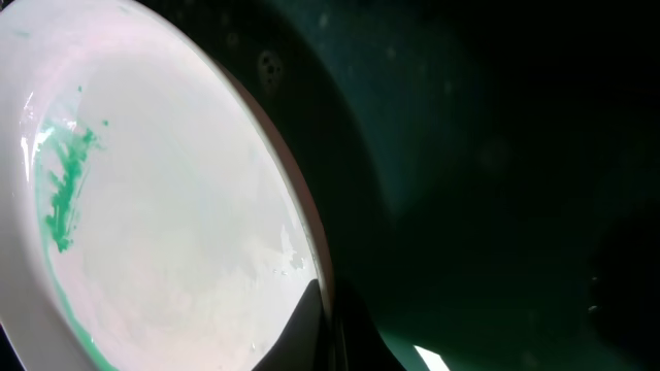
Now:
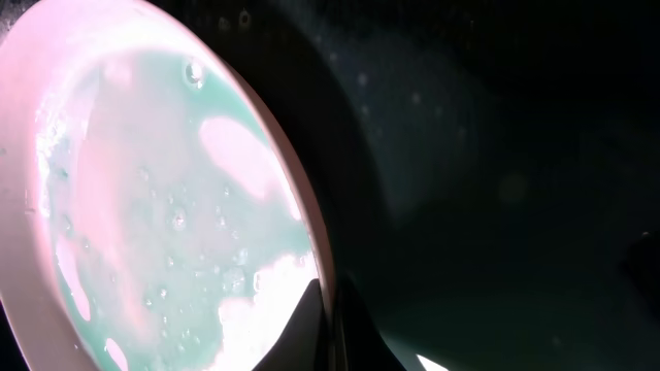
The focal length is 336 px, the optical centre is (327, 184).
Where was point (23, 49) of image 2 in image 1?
out of view
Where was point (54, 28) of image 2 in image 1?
out of view
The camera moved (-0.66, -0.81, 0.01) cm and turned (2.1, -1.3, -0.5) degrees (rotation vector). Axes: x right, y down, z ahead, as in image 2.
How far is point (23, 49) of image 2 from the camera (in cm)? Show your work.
Same point in image 1: out of view, so can't triangulate
Estimated depth ≈ 14.0 cm
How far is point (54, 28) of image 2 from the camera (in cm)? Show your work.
Same point in image 1: out of view, so can't triangulate
Estimated depth ≈ 13.3 cm
